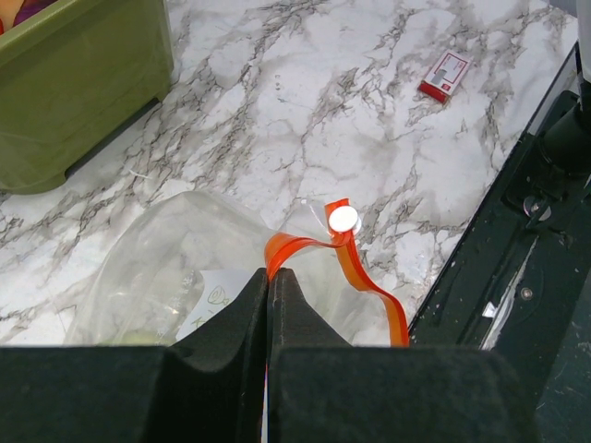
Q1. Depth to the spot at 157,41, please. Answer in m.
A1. The spot at 157,41 sits about 0.377 meters away.

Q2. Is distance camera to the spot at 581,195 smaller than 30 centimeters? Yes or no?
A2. no

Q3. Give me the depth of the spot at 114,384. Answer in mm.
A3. About 31 millimeters.

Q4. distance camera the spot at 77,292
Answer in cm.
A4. The camera is 35.2 centimeters from the spot at 77,292.

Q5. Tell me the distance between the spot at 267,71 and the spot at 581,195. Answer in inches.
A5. roughly 15.0 inches

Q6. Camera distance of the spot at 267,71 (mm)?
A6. It's about 479 millimeters away.

